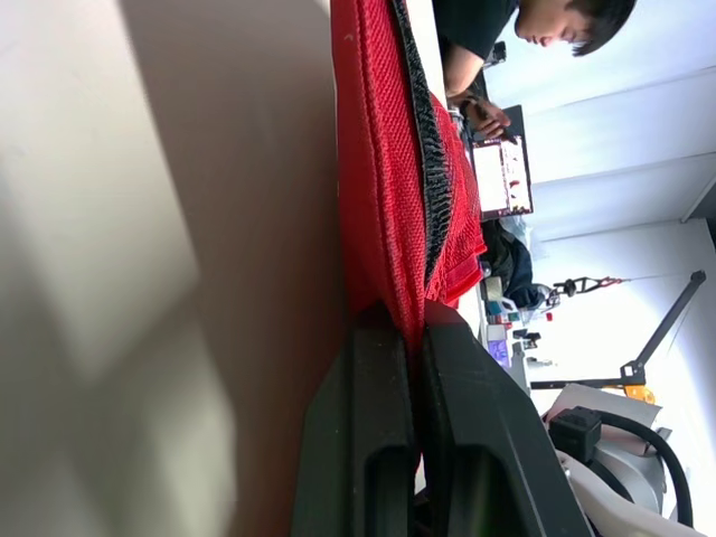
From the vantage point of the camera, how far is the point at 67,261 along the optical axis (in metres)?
0.065

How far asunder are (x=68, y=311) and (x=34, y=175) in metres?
0.021

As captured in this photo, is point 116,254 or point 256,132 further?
point 256,132

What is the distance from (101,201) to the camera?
72 millimetres

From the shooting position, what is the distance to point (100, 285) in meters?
0.069

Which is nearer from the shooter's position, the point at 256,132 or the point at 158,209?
the point at 158,209

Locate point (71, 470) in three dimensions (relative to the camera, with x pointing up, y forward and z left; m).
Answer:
(-0.029, 0.063, 0.042)

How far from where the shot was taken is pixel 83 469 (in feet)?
0.210

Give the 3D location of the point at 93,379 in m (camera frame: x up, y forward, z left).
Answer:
(-0.017, 0.066, 0.041)

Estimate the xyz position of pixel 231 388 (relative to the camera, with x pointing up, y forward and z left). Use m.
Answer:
(-0.023, 0.085, 0.025)

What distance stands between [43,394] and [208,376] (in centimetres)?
2.6

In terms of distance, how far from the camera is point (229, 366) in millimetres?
85

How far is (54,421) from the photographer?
0.061 metres

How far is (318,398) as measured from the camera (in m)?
0.066

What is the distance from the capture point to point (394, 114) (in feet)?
0.256

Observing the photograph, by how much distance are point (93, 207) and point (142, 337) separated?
0.90 inches

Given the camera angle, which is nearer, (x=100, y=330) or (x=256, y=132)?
(x=100, y=330)

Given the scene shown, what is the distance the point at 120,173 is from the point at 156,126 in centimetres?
1.4

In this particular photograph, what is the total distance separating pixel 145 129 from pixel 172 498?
6.6 cm

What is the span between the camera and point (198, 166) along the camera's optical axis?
9.1cm

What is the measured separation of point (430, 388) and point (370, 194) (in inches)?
1.33
